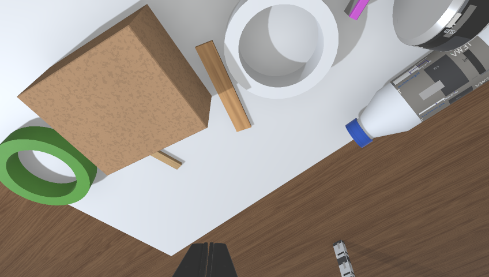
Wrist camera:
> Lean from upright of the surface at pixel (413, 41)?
approx. 19°
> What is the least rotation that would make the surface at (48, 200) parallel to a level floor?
approx. 0°
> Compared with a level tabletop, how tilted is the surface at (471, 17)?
approx. 11°
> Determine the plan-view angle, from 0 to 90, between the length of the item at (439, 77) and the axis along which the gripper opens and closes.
approx. 45°
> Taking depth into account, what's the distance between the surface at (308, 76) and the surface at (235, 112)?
approx. 0.090 m
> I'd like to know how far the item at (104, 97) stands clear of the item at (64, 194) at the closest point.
approx. 0.046 m
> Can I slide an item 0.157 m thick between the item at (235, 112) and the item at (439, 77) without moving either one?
no
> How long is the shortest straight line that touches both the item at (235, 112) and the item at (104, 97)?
approx. 0.008 m
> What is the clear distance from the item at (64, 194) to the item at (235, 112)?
approx. 0.176 m
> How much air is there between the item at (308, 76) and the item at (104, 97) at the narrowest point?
approx. 0.037 m
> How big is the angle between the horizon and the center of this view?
approx. 53°
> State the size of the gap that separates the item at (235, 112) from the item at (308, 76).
approx. 0.008 m
